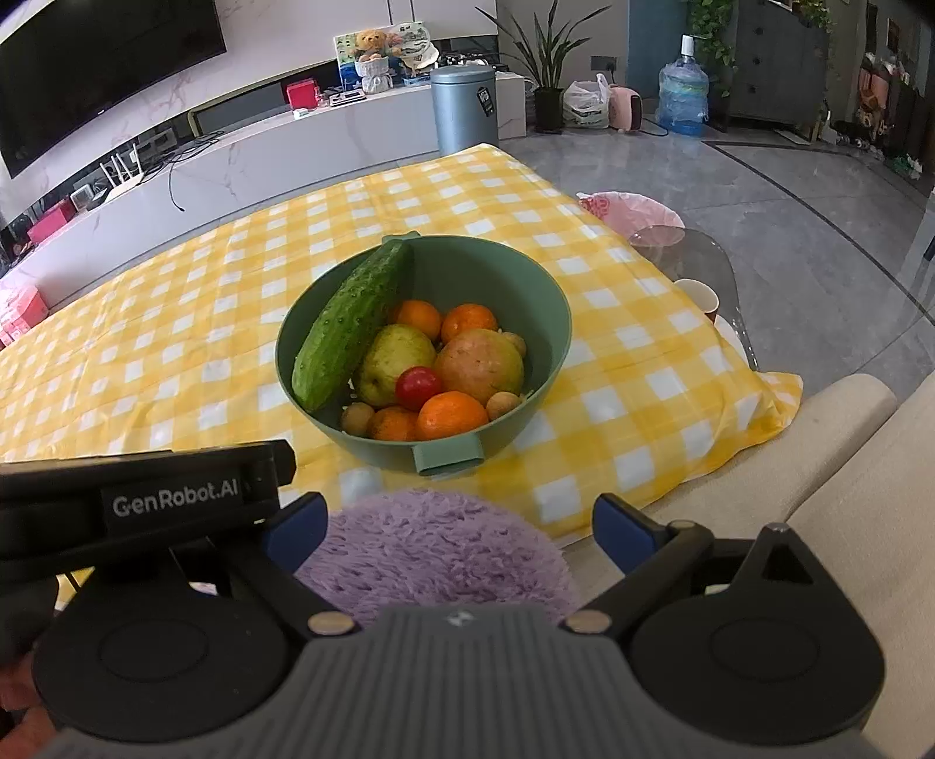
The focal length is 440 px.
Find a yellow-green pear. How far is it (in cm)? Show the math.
Position in the image: (398, 357)
Opposite edges: (361, 399), (422, 332)
Size in the image = √((422 − 361)² + (399 − 332)²) = 91 px
Actual size ≈ 5.7 cm
Distance = focal length × actual size ÷ size in the image = 440 × 5.7 ÷ 91 = 27.6 cm
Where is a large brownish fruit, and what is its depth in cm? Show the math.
Position in the image: (480, 366)
Opposite edges: (440, 378), (519, 354)
Size in the image = √((519 − 440)² + (378 − 354)²) = 83 px
Actual size ≈ 4.9 cm
Distance = focal length × actual size ÷ size in the image = 440 × 4.9 ÷ 83 = 26.0 cm
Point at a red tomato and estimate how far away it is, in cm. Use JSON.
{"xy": [418, 387], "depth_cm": 24.3}
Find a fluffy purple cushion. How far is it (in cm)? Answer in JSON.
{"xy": [433, 555], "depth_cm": 15.4}
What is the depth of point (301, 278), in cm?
45.1
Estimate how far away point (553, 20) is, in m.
1.485
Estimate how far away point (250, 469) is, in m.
0.091
